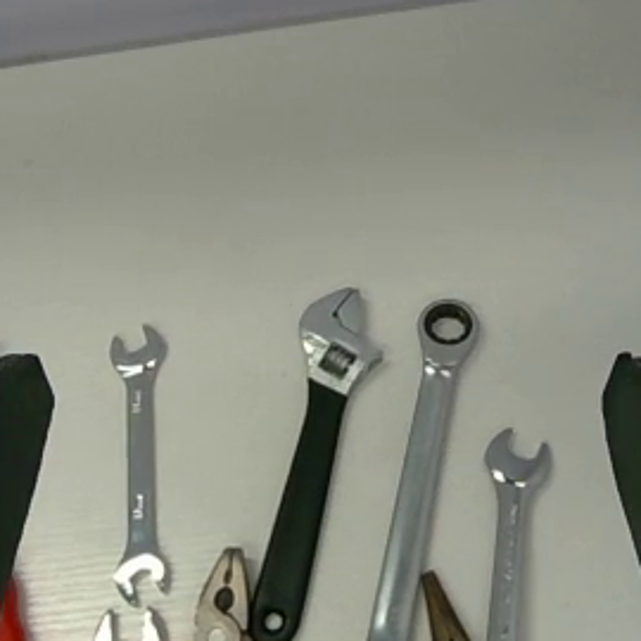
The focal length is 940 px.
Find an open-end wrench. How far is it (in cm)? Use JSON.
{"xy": [134, 366], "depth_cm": 50.9}
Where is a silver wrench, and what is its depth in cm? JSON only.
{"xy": [447, 326], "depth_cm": 51.0}
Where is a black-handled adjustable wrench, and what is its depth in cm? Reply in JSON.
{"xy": [340, 357], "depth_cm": 49.5}
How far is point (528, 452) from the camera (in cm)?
46.5
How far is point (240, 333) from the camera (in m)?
0.52
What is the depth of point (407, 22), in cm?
64.4
